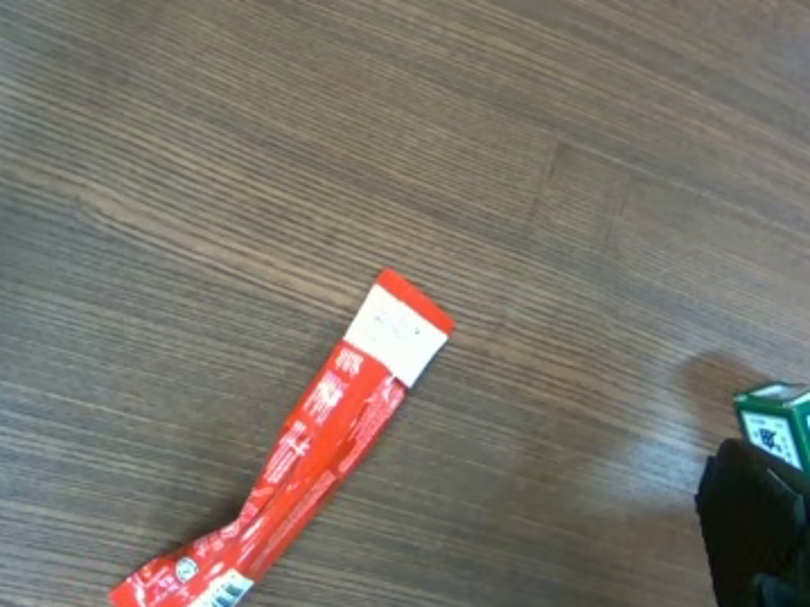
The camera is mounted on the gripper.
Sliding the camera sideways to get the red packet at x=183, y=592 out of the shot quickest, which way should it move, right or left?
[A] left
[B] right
[B] right

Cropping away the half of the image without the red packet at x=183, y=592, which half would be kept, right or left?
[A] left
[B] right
[A] left

